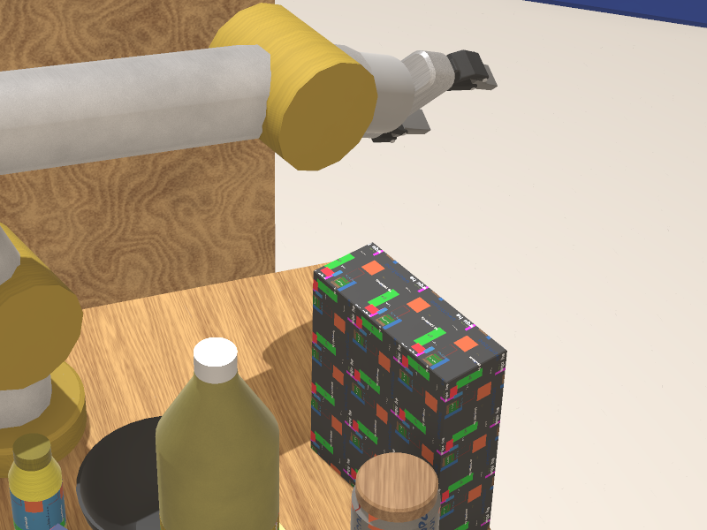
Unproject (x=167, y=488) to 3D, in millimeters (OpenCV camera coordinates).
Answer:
(-132, 158, 1401)

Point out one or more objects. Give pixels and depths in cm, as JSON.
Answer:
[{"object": "bottle", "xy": [35, 485], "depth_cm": 157.5}, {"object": "jar", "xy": [395, 495], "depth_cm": 150.4}]

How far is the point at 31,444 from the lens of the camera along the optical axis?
157.4cm

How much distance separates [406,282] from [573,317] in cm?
131.6

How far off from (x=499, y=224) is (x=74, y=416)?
142.4cm

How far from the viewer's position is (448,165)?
3.144m

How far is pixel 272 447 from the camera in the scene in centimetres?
139.2

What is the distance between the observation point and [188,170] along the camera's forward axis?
2.176m

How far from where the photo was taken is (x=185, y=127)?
1582 mm

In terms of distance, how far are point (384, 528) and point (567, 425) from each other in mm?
1223

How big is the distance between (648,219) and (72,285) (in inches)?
44.58

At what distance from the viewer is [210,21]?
206.3 centimetres

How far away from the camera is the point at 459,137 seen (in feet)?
10.511

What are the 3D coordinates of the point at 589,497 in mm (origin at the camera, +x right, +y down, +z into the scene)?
(310, 305, 2593)

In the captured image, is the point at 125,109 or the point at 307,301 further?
the point at 307,301

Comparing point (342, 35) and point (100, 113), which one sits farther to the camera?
point (342, 35)

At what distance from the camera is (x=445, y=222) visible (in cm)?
303.3

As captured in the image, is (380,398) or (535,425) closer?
(380,398)
